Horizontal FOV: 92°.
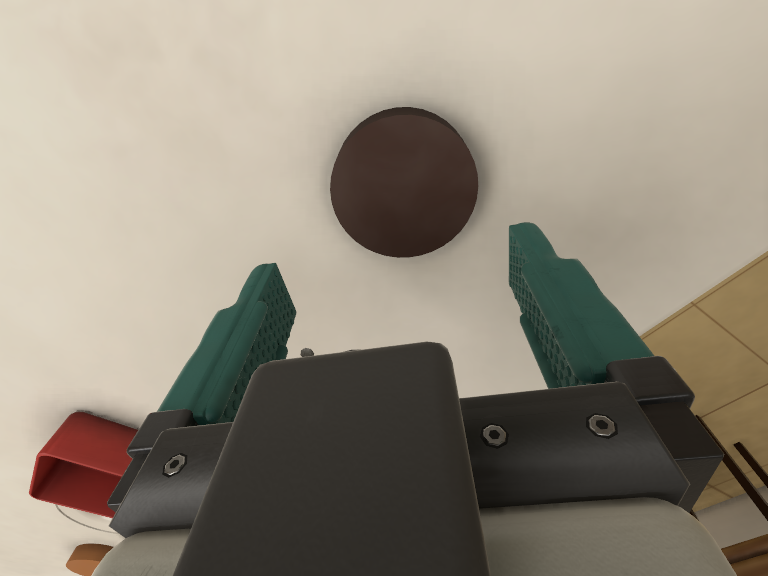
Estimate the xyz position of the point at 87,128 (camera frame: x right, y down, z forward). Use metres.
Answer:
(-0.163, -0.087, 0.204)

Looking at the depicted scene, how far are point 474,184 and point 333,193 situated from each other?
0.249 ft

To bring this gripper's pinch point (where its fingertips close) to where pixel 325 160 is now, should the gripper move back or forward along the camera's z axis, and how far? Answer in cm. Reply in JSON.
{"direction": "forward", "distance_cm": 5.4}

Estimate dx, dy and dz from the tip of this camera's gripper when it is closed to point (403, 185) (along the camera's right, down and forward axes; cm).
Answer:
(0.6, -4.8, 4.1)

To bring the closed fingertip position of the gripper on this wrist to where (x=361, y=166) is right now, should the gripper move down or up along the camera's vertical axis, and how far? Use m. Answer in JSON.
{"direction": "up", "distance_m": 0.056}

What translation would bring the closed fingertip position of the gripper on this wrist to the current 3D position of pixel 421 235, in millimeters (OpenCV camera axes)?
(18, -24, 58)

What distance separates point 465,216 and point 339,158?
7.6cm

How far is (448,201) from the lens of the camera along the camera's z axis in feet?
0.668

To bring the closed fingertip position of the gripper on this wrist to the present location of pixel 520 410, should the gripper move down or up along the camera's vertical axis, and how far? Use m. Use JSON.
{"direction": "down", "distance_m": 0.029}

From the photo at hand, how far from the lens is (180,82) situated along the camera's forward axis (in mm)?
190

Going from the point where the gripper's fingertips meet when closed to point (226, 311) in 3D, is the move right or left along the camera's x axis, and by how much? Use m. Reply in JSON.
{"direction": "left", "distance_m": 0.060}

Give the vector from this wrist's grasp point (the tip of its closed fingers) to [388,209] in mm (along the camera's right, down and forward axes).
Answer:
(-2, -37, 49)

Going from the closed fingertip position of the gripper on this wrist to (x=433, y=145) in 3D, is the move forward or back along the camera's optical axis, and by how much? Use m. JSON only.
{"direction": "forward", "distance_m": 0.028}

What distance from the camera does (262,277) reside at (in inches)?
5.79

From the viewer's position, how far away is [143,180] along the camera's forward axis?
0.220m

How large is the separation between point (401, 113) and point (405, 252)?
3.01 inches

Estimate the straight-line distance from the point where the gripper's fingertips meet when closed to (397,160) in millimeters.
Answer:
68

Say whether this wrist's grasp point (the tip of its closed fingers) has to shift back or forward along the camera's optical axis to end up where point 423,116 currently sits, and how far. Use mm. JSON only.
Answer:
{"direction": "forward", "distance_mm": 21}

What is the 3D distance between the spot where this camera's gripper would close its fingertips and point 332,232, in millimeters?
93

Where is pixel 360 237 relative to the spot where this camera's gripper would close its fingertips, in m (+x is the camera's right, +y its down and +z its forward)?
(-0.018, -0.023, 0.059)
